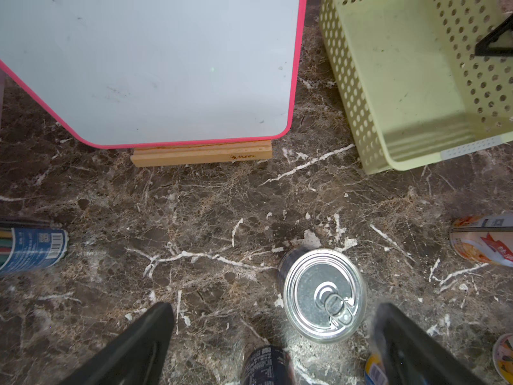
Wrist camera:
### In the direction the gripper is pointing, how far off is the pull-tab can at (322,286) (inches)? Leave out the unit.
3.8

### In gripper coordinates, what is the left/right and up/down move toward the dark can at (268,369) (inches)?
left by 0.2, down by 7.8

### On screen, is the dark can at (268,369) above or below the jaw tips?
below

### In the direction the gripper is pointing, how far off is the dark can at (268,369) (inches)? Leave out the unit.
2.9

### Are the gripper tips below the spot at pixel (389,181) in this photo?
yes

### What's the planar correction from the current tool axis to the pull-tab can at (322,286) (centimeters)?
right by 5.1, down by 9.5

